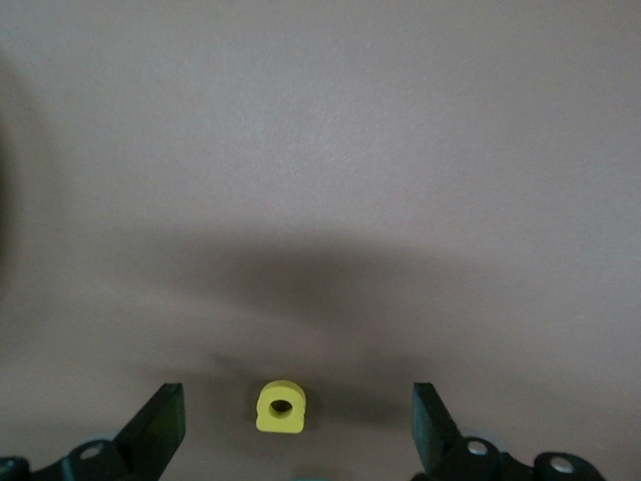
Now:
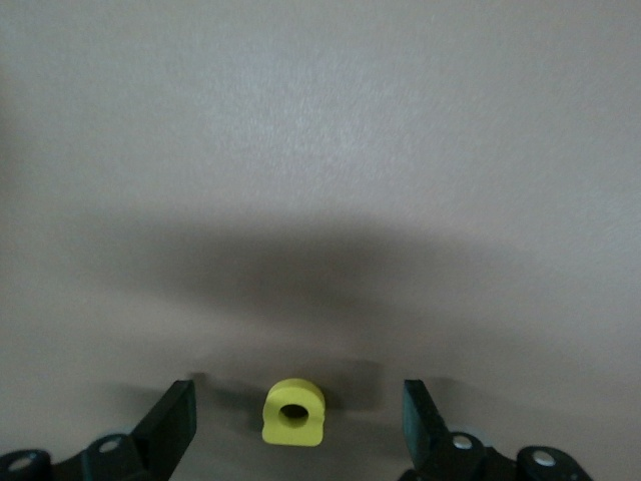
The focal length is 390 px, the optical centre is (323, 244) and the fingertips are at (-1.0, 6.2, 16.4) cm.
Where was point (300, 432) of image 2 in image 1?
[286, 421]
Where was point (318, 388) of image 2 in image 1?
[301, 387]
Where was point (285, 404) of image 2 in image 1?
[274, 400]
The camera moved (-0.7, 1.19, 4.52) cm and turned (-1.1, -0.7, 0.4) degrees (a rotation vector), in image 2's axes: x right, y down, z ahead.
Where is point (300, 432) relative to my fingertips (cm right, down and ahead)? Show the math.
Same point in image 1: (286, 421)
Lens distortion: small
Without the rotation = (286, 421) rotated by (1.1, 0.7, -0.4) degrees = (292, 412)
Parallax in y = 412 − 432 = -20 px
Pixels from centre = 412 − 244 = 168 px
Depth = (focal length × move down − pixels from centre × move ahead) / parallax = (390 × 1.19 − 168 × 4.52) / (-20) = (464.1 − 759.36) / (-20) = -295.26 / (-20) = 14.8 cm
Right of the camera = (x − centre x) × depth / focal length = (300 − 323) × 14.8 / 390 = -0.9 cm
Down from the camera = (y − centre y) × depth / focal length = (432 − 244) × 14.8 / 390 = 7.1 cm
Offset = (right, down, depth) − fingertips = (-0.9, 7.1, 14.8) − (-1.0, 6.2, 16.4) = (0.1, 0.9, -1.6) cm
Between the fingers? yes
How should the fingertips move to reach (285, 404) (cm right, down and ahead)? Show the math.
Same point in image 1: (274, 400)
Lens distortion: small, but the shift is too small to rely on once the turn is undone
Depth by eye ≈ 15.5 cm
Right of the camera = (x − centre x) × depth / focal length = (285 − 323) × 15.5 / 390 = -1.5 cm
Down from the camera = (y − centre y) × depth / focal length = (404 − 244) × 15.5 / 390 = 6.4 cm
Offset = (right, down, depth) − fingertips = (-1.5, 6.4, 15.5) − (-1.0, 6.2, 16.4) = (-0.5, 0.2, -0.9) cm
Between the fingers? yes
